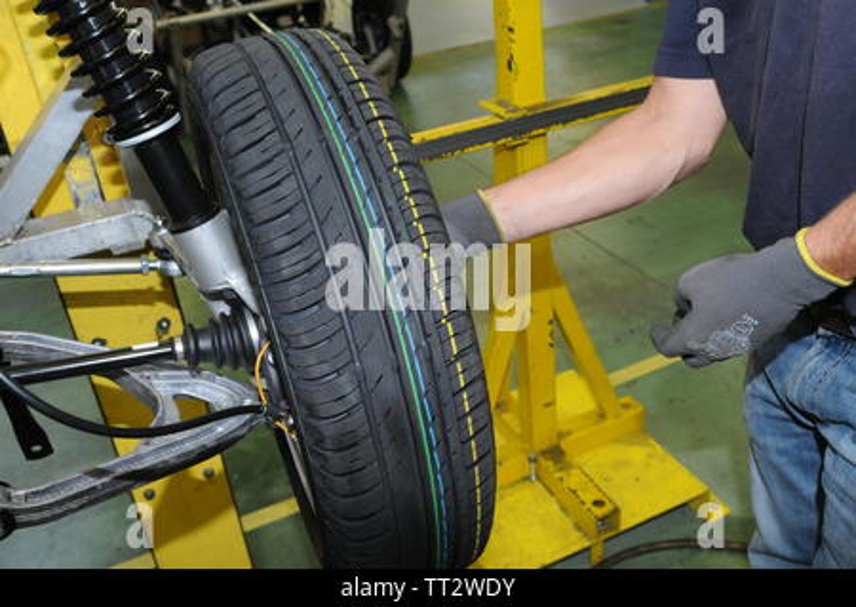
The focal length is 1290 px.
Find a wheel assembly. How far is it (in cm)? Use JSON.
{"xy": [347, 362], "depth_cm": 124.9}
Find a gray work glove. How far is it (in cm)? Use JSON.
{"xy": [740, 301], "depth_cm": 137.0}
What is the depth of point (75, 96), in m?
1.479
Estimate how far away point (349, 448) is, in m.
1.260
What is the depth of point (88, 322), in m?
1.716
